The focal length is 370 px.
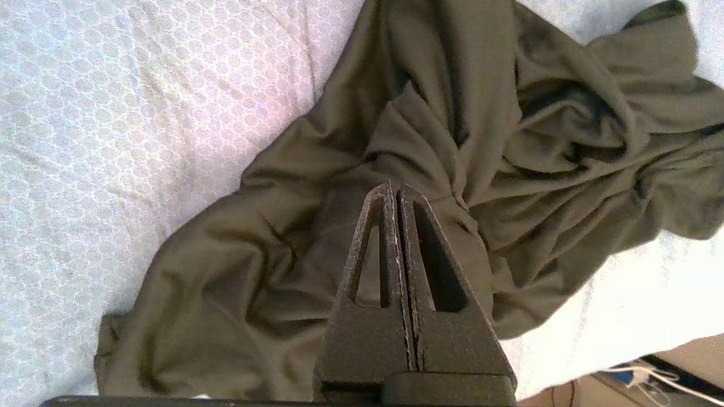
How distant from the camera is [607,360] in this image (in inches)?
16.13

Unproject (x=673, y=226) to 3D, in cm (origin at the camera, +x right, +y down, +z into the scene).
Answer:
(30.0, 2.1, 35.6)

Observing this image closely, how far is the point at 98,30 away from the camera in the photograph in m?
0.170

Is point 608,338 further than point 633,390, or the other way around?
point 633,390

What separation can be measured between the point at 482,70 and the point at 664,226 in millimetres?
300

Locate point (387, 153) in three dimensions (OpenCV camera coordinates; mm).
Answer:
(12, -27, 193)

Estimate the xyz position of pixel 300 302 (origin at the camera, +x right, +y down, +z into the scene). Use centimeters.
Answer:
(-3.2, 4.8, 18.3)

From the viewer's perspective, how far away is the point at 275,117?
0.212 meters

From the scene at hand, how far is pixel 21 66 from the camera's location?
16.2 cm

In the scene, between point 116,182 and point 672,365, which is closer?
point 116,182

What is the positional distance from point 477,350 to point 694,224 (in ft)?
1.367

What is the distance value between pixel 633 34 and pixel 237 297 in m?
0.340

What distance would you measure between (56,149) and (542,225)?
30.7 cm

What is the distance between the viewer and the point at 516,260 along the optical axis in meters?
0.270

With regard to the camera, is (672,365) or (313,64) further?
(672,365)

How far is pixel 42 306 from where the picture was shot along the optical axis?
0.593 ft

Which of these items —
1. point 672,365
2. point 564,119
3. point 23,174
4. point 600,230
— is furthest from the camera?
point 672,365

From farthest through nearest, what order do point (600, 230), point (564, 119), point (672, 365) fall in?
point (672, 365) > point (600, 230) > point (564, 119)

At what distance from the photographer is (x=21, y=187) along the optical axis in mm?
170

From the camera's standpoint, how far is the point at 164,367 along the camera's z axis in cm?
18.4

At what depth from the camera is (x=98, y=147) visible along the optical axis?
0.180 metres

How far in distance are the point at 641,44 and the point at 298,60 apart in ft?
0.885

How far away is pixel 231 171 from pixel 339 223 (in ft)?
0.230
